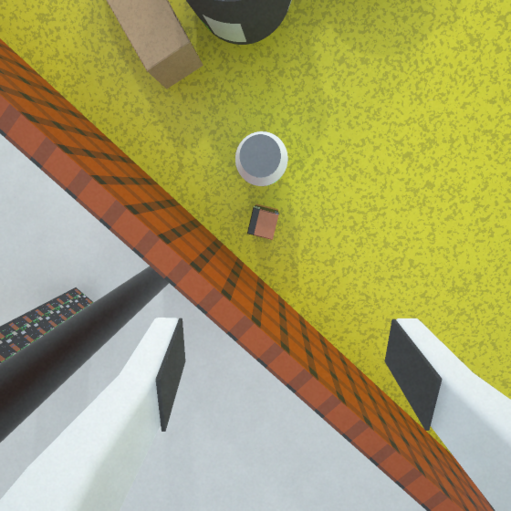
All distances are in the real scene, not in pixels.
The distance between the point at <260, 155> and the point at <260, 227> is 6.6 cm.
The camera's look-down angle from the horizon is 78 degrees.
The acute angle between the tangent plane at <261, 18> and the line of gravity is 6 degrees.
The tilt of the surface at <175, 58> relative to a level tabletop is 90 degrees.
